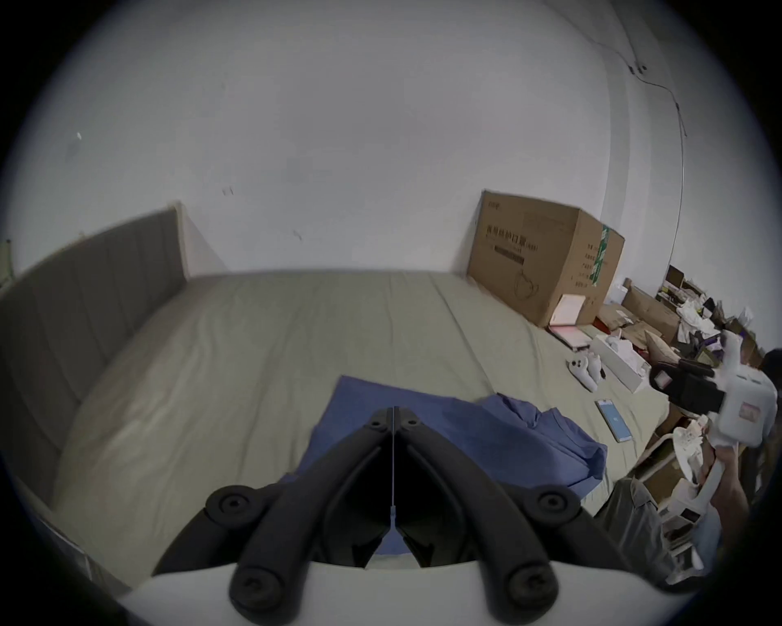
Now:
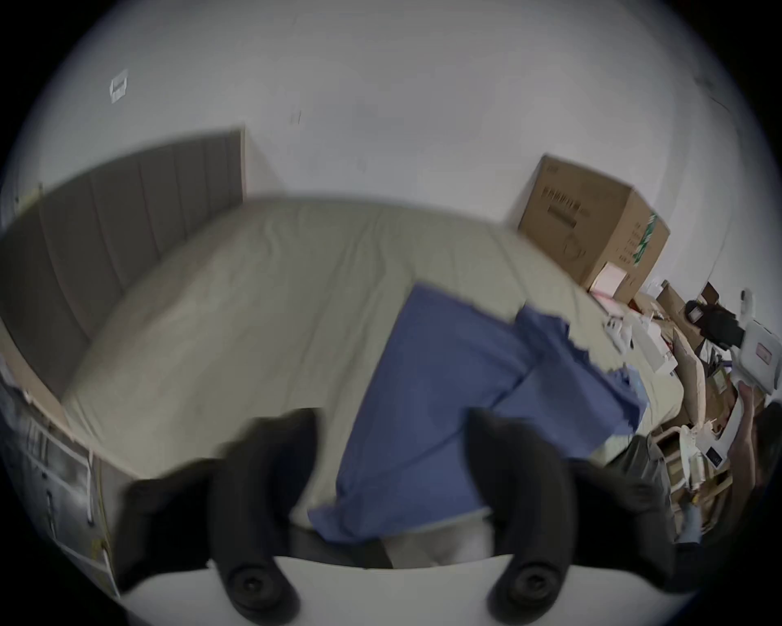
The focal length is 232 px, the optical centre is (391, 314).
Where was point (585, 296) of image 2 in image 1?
[545, 335]
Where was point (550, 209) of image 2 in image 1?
[496, 248]
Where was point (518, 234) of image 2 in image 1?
[467, 280]
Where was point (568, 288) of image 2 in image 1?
[524, 334]
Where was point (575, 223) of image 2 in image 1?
[523, 260]
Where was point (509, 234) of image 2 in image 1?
[457, 282]
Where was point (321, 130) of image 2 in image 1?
[252, 202]
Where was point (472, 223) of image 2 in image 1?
[416, 279]
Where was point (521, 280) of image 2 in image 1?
[469, 343]
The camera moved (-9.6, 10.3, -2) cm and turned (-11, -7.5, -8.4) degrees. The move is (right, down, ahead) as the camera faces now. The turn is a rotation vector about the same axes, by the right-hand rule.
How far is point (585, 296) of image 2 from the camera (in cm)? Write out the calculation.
Same point in image 1: (545, 335)
Lens distortion: too large to triangulate
Depth by eye: about 69.3 cm
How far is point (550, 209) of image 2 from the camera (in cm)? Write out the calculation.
Same point in image 1: (496, 248)
Lens distortion: too large to triangulate
Depth by eye: about 91.0 cm
